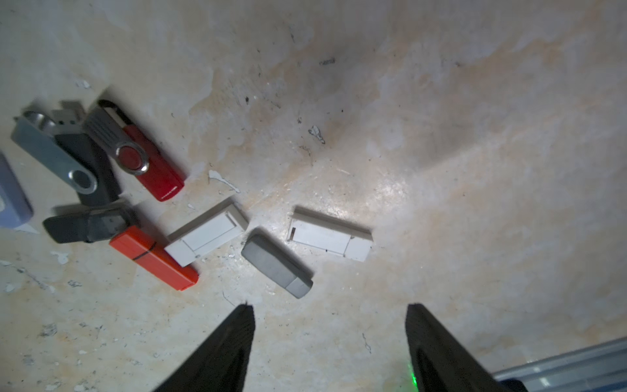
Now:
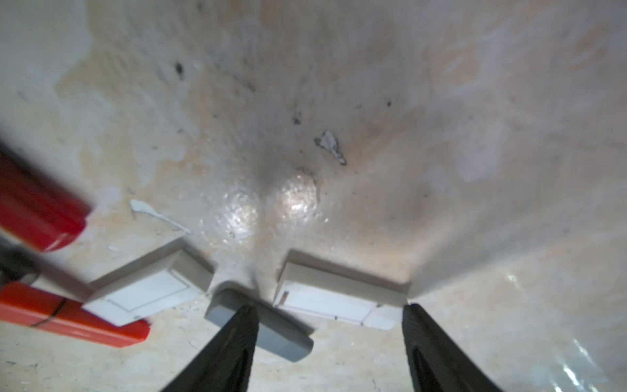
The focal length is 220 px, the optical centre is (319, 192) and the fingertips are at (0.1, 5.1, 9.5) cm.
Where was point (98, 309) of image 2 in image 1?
[174, 251]
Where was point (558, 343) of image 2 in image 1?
[493, 281]
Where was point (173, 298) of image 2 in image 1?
[224, 237]
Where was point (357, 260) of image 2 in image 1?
[337, 207]
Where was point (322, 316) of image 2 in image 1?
[317, 249]
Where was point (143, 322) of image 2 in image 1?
[196, 271]
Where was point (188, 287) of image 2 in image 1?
[235, 226]
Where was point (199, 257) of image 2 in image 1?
[241, 209]
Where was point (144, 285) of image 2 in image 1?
[207, 227]
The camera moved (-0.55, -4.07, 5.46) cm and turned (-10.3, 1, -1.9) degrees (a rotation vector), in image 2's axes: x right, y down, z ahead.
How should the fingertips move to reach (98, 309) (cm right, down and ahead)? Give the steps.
Match in image 1: (174, 251)
Lens distortion: small
With the camera's turn undone = (174, 251) rotated by (10.3, -1, 1.9) degrees = (172, 206)
Shift in y = 206 - 309 = -103 px
Pixels from centre = 206 - 192 = 14 px
Depth = (focal length * move down - pixels from centre * move ahead) / shift = (220 * (-4.07) - 14 * 5.46) / (-103) = (-895.4 - 76.44) / (-103) = -971.84 / (-103) = 9.4 cm
Right of the camera ≈ -9.5 cm
Down from the camera ≈ 4.7 cm
From the fingertips = (right, down, depth) - fingertips = (-9.5, 4.7, 9.4) - (0.1, 5.1, 9.5) = (-9.6, -0.4, -0.1) cm
Would the fingertips close on that exact spot? no
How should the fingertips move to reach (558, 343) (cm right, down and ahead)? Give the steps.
Match in image 1: (493, 281)
Lens distortion: small
With the camera's turn undone = (493, 281) rotated by (10.3, -1, 1.9) degrees = (475, 242)
Shift in y = 242 - 343 = -101 px
Pixels from centre = 242 - 192 = 50 px
Depth = (focal length * move down - pixels from centre * move ahead) / shift = (220 * (-4.07) - 50 * 5.46) / (-101) = (-895.4 - 273) / (-101) = -1168.4 / (-101) = 11.6 cm
Right of the camera ≈ 12.6 cm
Down from the camera ≈ 7.5 cm
From the fingertips = (right, down, depth) - fingertips = (12.6, 7.5, 11.6) - (0.1, 5.1, 9.5) = (12.5, 2.4, 2.1) cm
Would the fingertips close on that exact spot? no
